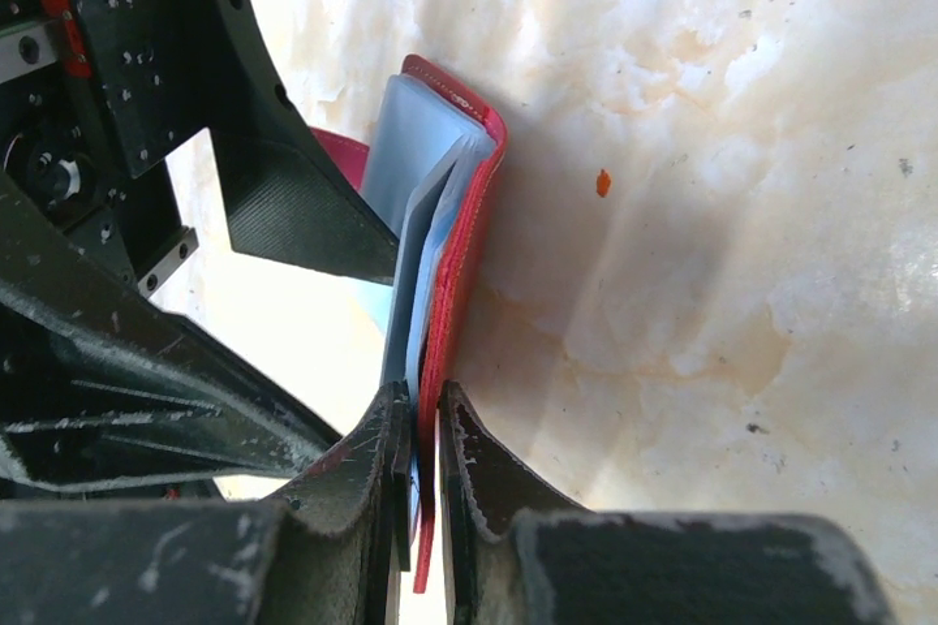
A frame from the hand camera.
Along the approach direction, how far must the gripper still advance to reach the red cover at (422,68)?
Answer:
Approximately 124 mm.
